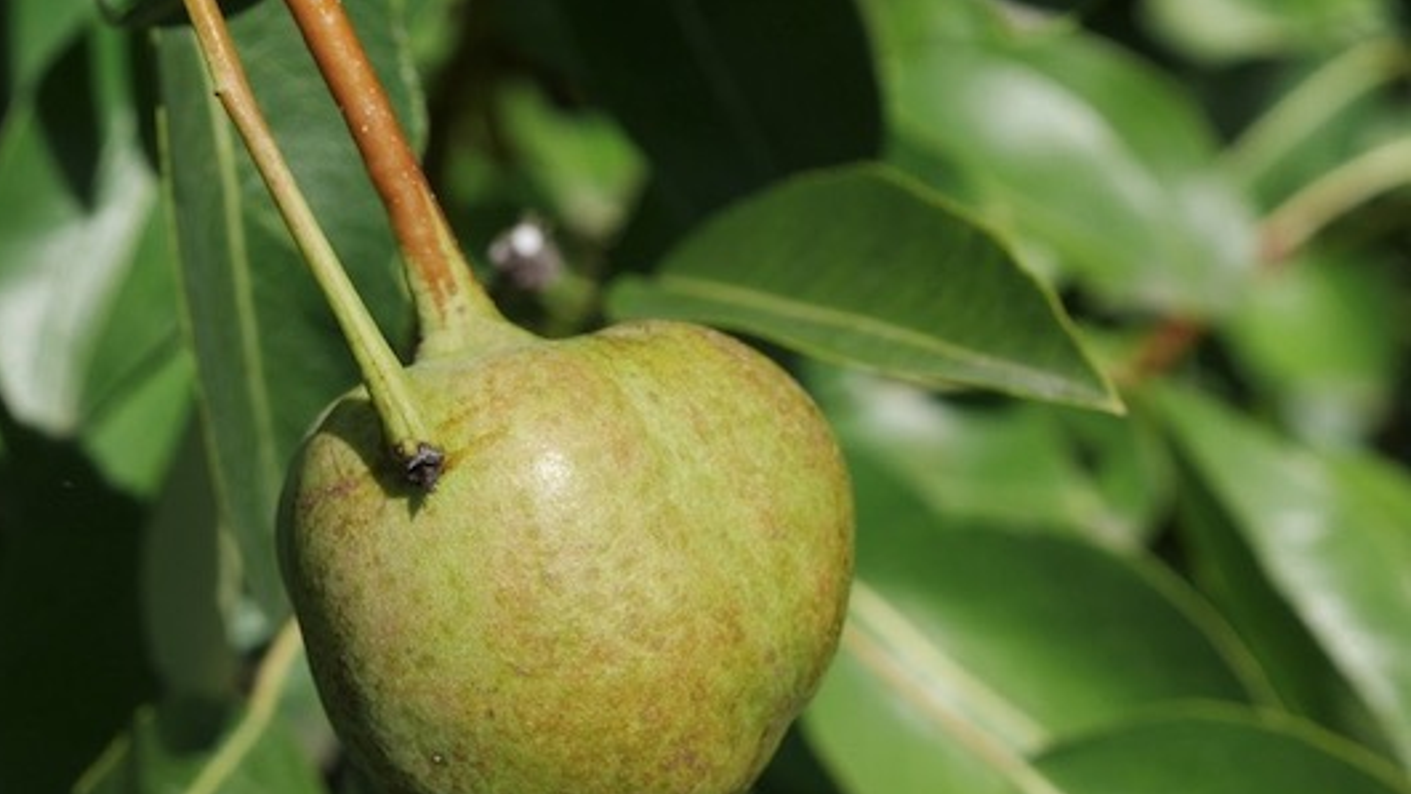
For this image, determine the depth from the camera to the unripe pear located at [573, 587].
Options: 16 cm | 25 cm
25 cm
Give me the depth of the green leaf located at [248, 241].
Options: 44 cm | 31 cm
31 cm
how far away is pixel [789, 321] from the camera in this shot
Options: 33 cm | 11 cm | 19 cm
33 cm
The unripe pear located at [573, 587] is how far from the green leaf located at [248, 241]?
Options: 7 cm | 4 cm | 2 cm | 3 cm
7 cm
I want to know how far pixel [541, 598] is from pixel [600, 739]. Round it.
1 cm
